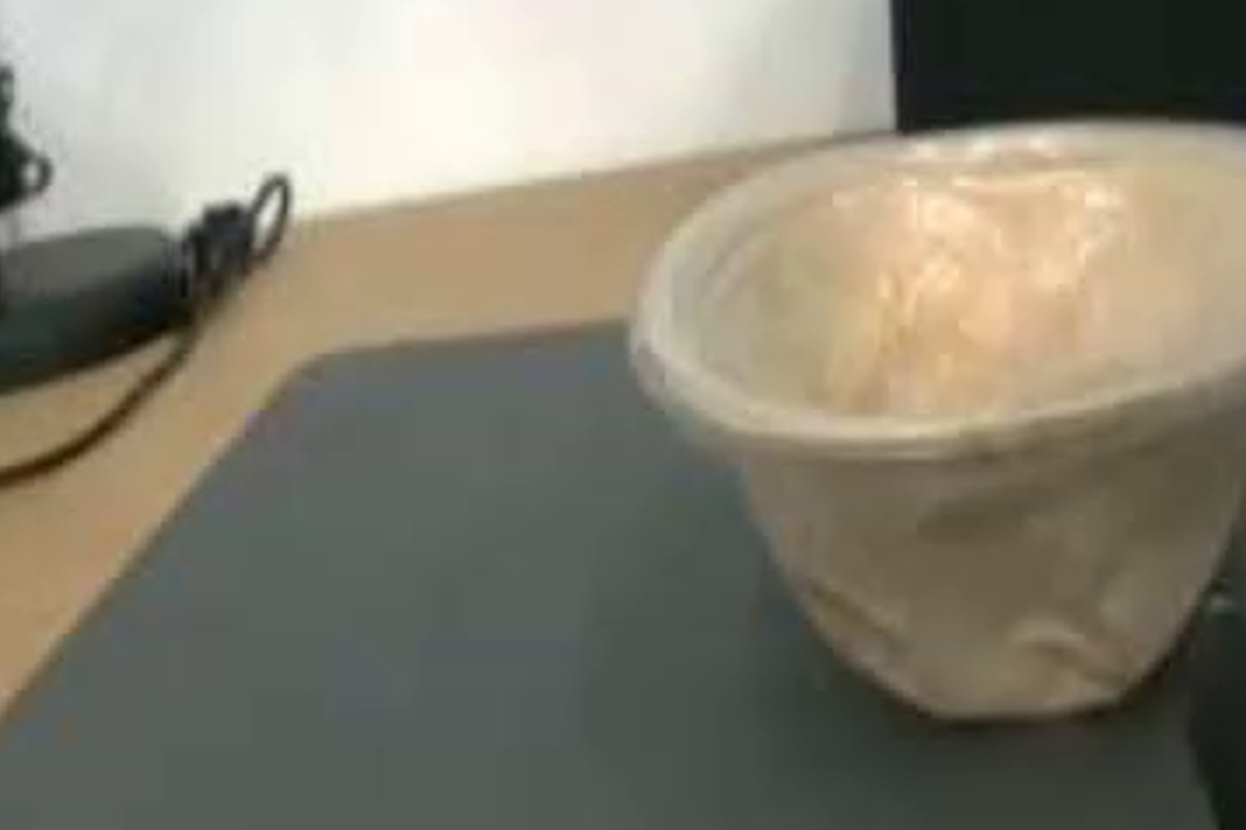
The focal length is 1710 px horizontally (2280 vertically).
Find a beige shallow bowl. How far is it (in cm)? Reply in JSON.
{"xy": [1002, 481], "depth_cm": 29.9}
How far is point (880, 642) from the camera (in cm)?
34.9
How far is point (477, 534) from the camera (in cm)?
50.7
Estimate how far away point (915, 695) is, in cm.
35.7
